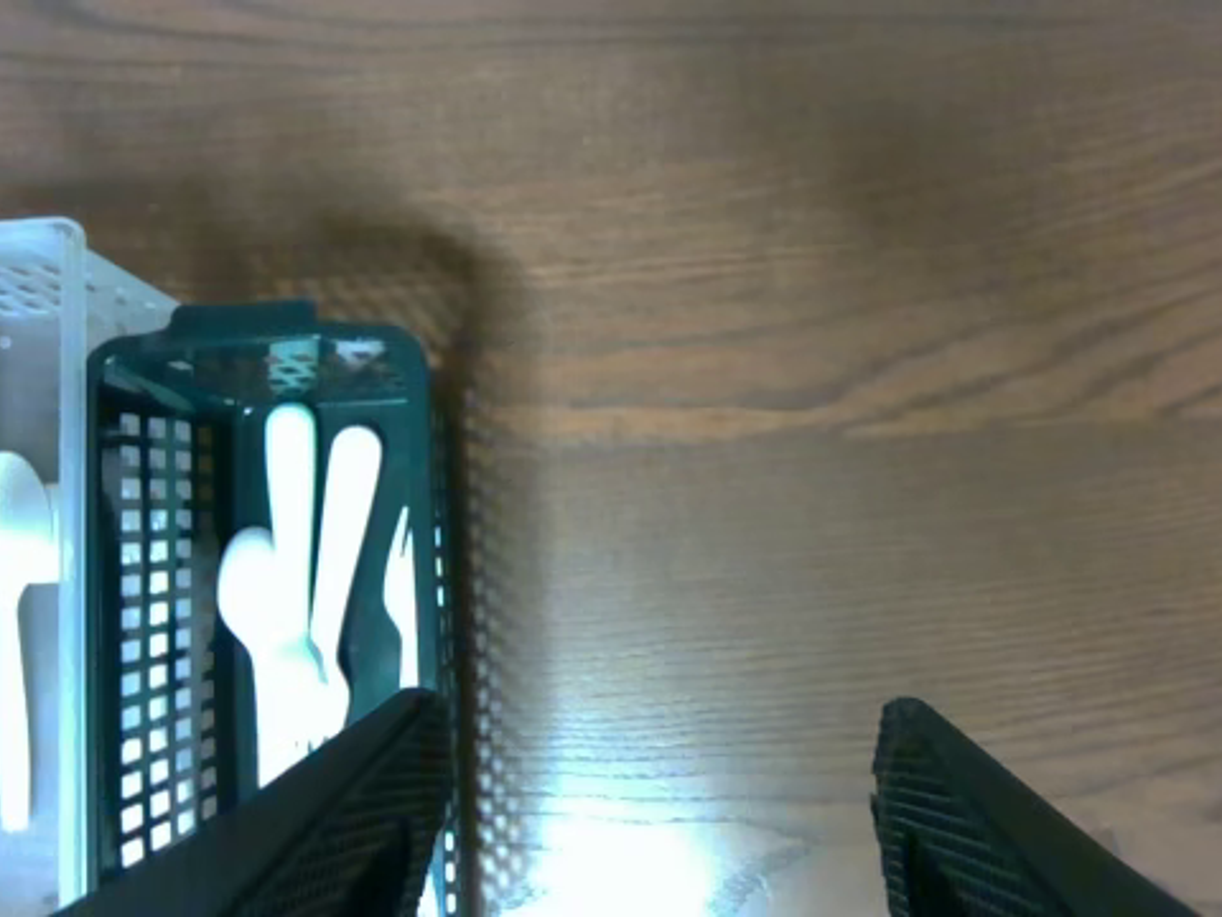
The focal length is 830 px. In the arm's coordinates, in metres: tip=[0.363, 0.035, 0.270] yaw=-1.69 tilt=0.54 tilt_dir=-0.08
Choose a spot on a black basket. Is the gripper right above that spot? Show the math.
Black basket: pixel (187, 383)
Spot straight below the gripper: (674, 598)
Error right in the image ≈ -0.196 m
Error up in the image ≈ 0.087 m
Image right, in the arm's axes = (cos(yaw), sin(yaw)) = (cos(-1.69), sin(-1.69)) = (-0.119, -0.993)
Image up, in the arm's axes = (-sin(yaw), cos(yaw)) = (0.993, -0.119)
Move = error right × image right + error up × image up = -0.196 × (-0.119, -0.993) + 0.087 × (0.993, -0.119) = (0.110, 0.184) m
New position = tip + move = (0.363, 0.035) + (0.110, 0.184) = (0.473, 0.219) m
Length of the move = √(0.110² + 0.184²) = 0.214 m
Lined up (within 0.02 m)? 0.214 ≥ 0.02, so no
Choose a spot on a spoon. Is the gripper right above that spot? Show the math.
Spoon: pixel (6, 510)
Spot straight below the gripper: (674, 598)
Error right in the image ≈ -0.303 m
Error up in the image ≈ 0.037 m
Image right, in the arm's axes = (cos(yaw), sin(yaw)) = (cos(-1.69), sin(-1.69)) = (-0.119, -0.993)
Image up, in the arm's axes = (-sin(yaw), cos(yaw)) = (0.993, -0.119)
Move = error right × image right + error up × image up = -0.303 × (-0.119, -0.993) + 0.037 × (0.993, -0.119) = (0.073, 0.296) m
New position = tip + move = (0.363, 0.035) + (0.073, 0.296) = (0.436, 0.331) m
Length of the move = √(0.073² + 0.296²) = 0.305 m
Lined up (within 0.02 m)? 0.305 ≥ 0.02, so no
